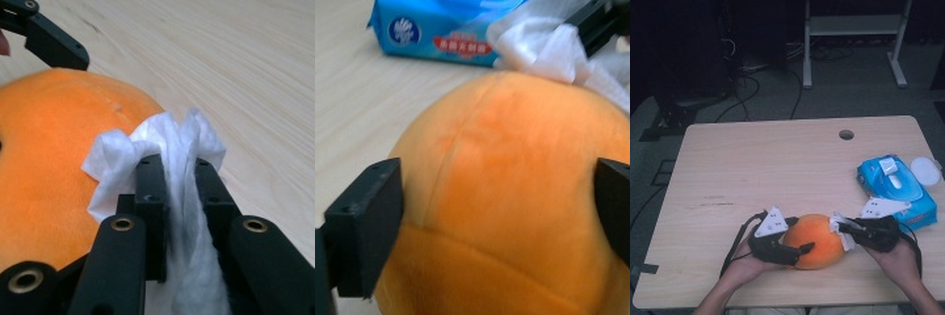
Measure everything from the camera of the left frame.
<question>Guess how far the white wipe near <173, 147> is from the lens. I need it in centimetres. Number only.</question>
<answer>10.6</answer>
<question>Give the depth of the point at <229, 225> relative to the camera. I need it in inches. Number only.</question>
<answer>3.0</answer>
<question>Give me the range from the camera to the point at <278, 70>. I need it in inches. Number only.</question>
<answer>11.9</answer>
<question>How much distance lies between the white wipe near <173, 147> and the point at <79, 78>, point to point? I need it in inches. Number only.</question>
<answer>2.4</answer>
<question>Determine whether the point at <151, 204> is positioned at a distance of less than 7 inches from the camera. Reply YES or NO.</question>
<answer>YES.</answer>
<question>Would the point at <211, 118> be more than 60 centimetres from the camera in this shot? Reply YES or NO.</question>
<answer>NO.</answer>
